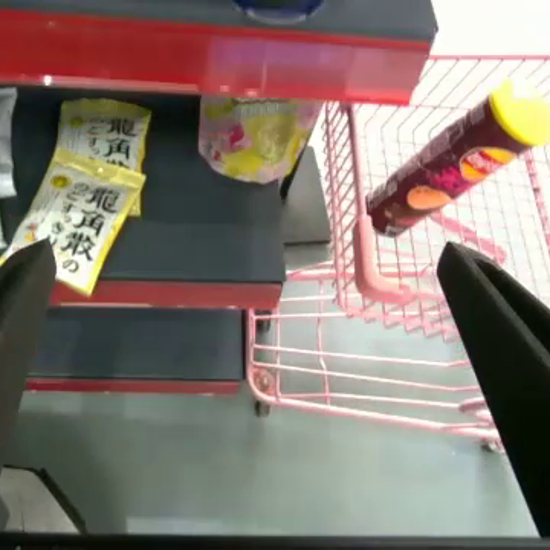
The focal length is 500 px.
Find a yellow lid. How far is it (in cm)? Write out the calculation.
Pixel: (521, 113)
Endpoints: (499, 85), (548, 142)
Size in pixels = sqrt((548 - 499)**2 + (142 - 85)**2) = 75 px
Physical size ~ 6.7 cm
Depth = focal length * physical size / size in pixels = 500 * 6.7 / 75 = 44.7 cm
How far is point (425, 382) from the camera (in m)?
1.181
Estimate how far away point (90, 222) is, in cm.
66.8
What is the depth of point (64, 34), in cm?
28.4
